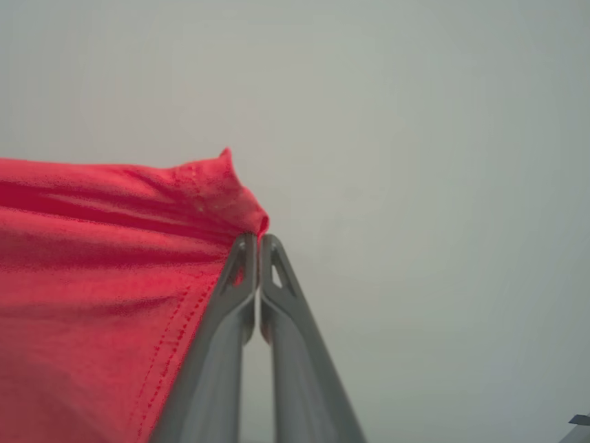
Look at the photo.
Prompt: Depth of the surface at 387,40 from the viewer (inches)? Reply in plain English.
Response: Approximately 13.0 in.

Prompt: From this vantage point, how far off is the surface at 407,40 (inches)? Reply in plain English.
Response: Roughly 13.1 in.

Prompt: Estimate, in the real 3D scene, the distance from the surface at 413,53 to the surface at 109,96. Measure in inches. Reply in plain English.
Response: It comes to 12.2 in.

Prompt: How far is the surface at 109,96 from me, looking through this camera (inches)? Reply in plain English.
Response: Roughly 13.1 in.

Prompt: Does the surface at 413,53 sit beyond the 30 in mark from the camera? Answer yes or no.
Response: No.

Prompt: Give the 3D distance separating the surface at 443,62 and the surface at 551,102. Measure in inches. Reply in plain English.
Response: The distance is about 4.5 in.

